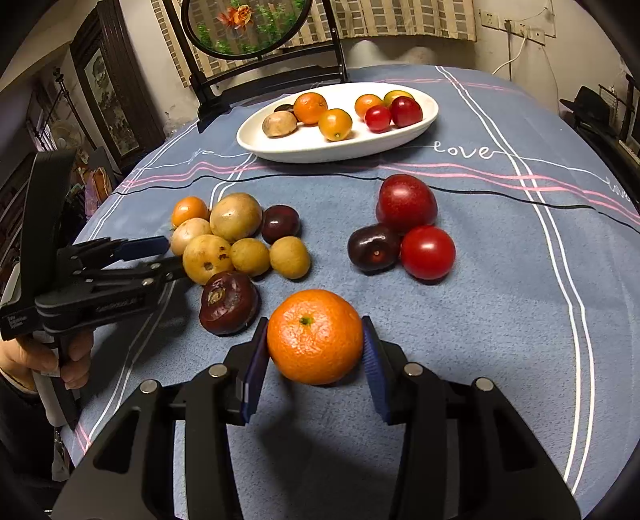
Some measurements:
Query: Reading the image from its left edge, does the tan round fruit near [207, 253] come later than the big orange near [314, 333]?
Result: No.
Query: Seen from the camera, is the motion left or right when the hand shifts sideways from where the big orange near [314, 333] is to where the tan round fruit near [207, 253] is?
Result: Left.
